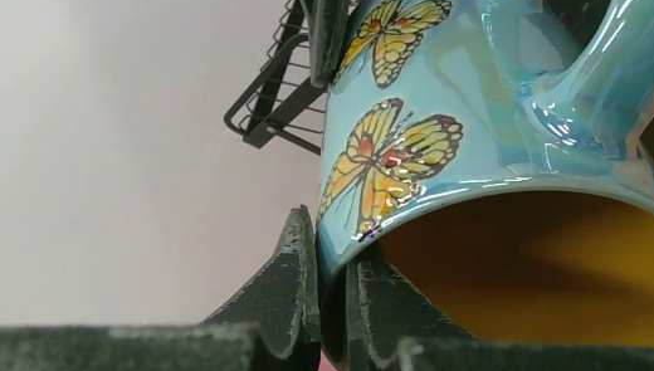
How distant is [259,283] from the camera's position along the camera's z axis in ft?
0.31

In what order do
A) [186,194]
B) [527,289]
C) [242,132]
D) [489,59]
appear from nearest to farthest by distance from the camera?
[489,59]
[527,289]
[242,132]
[186,194]

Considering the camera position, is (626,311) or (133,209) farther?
(133,209)

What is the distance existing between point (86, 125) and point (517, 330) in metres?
0.59

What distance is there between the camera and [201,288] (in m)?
0.68

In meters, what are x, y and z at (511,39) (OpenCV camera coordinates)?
(0.042, -0.033, 0.121)

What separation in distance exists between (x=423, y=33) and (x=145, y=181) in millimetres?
570

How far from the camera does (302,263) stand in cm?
10.4

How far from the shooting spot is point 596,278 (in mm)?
136

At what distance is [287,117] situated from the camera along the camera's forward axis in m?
0.45

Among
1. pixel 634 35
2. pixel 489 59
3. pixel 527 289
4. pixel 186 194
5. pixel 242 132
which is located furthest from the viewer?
pixel 186 194

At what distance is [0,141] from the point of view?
0.59 metres

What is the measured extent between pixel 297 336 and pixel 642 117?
0.07 meters

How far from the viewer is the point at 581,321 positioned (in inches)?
5.37

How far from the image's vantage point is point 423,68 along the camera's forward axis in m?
0.12

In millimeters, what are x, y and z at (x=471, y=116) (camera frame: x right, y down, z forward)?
(28, -14, 106)

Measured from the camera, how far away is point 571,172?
0.09 metres

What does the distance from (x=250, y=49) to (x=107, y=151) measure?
8.52 inches

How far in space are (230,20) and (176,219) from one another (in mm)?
258

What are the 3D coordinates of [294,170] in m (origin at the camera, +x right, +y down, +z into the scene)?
(-0.042, -0.021, 0.720)

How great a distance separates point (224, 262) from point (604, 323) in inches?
23.19

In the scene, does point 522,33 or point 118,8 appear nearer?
point 522,33

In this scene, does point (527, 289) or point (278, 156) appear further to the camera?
point (278, 156)
